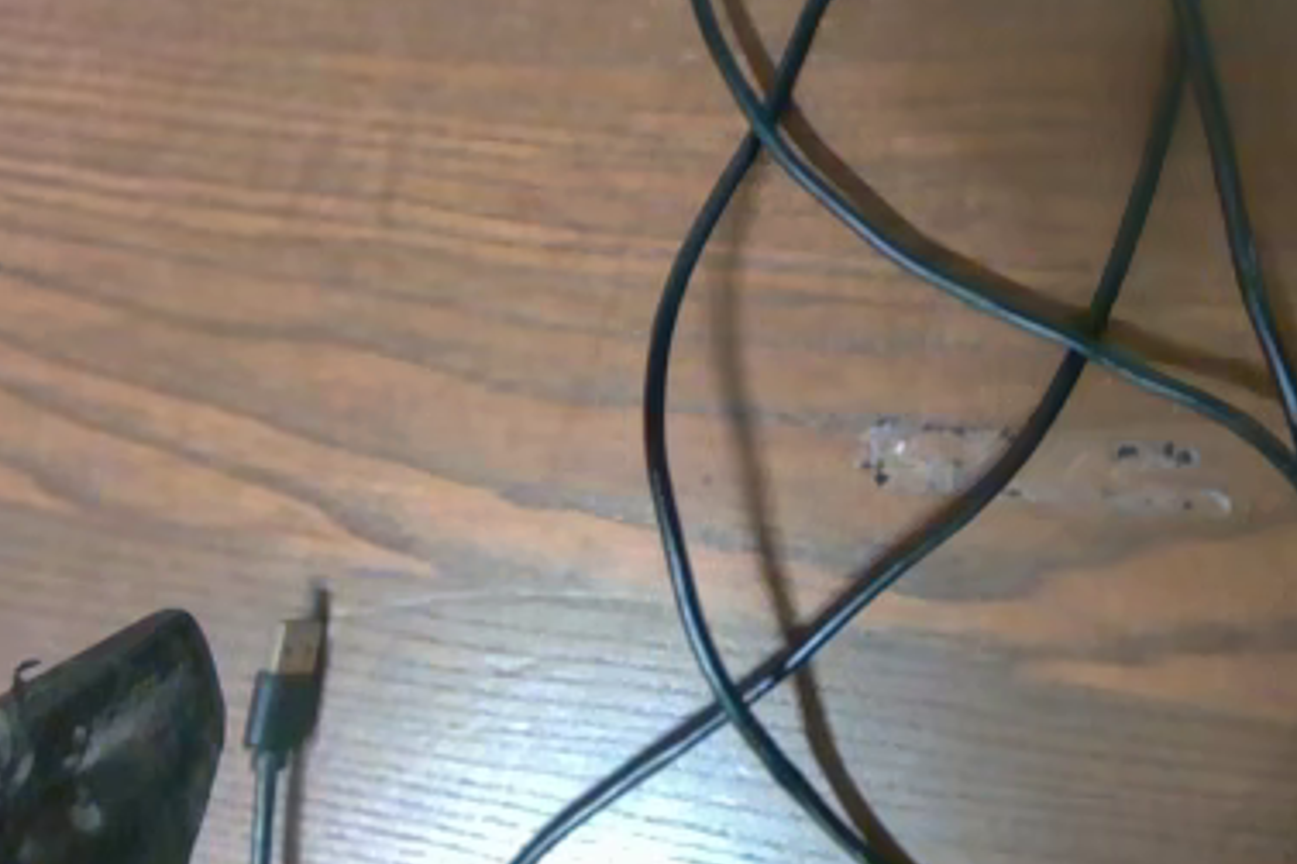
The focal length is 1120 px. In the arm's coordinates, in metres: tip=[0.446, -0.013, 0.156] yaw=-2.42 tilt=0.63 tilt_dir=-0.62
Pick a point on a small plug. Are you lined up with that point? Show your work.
Small plug: at (290, 683)
Going straight down, the gripper lands at: (866, 597)
Error right in the image ≈ -0.141 m
Error up in the image ≈ -0.024 m
Image right, in the arm's axes = (cos(yaw), sin(yaw)) = (cos(-2.42), sin(-2.42)) = (-0.751, -0.661)
Image up, in the arm's axes = (-sin(yaw), cos(yaw)) = (0.661, -0.751)
Move = error right × image right + error up × image up = -0.141 × (-0.751, -0.661) + (-0.024) × (0.661, -0.751) = (0.090, 0.111) m
Target = tip + move = (0.446, -0.013) + (0.090, 0.111) = (0.536, 0.098) m
Distance to move = √(0.090² + 0.111²) = 0.143 m
Lined up (within 0.02 m)? 0.143 ≥ 0.02, so no
